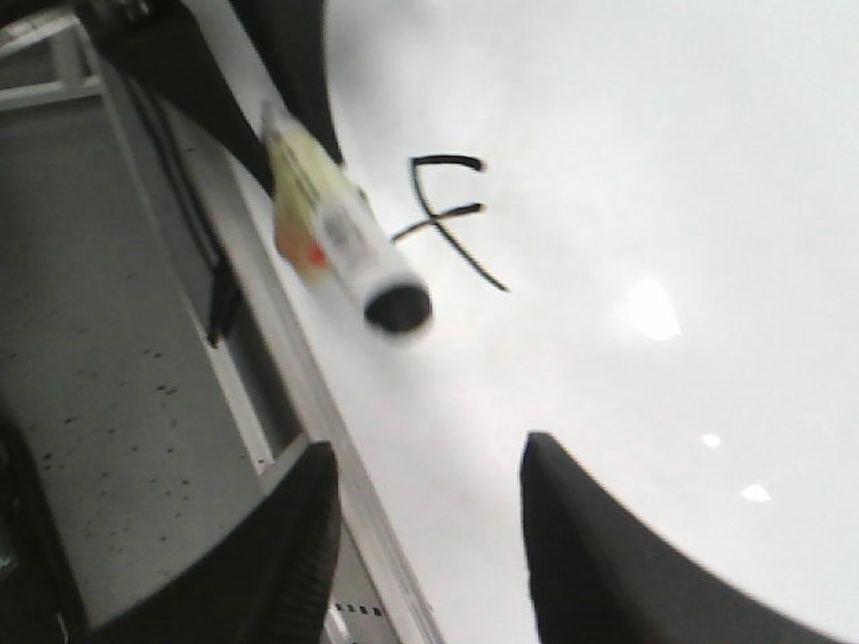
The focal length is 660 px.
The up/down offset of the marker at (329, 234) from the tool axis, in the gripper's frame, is 3.1 cm up.
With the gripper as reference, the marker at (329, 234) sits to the left.
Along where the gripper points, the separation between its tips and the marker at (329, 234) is 5.9 cm.
